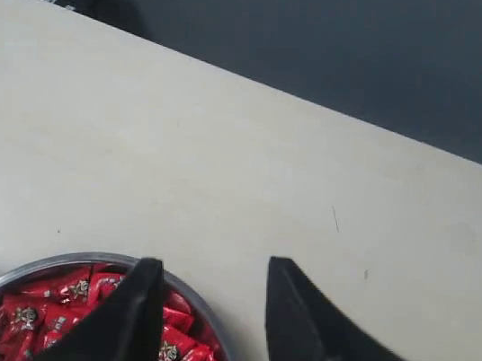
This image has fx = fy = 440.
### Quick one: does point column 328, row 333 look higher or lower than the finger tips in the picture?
lower

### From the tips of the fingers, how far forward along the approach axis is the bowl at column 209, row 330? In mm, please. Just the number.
163

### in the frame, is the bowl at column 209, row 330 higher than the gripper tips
no

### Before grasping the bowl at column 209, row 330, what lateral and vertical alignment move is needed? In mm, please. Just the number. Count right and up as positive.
[-5, -152]

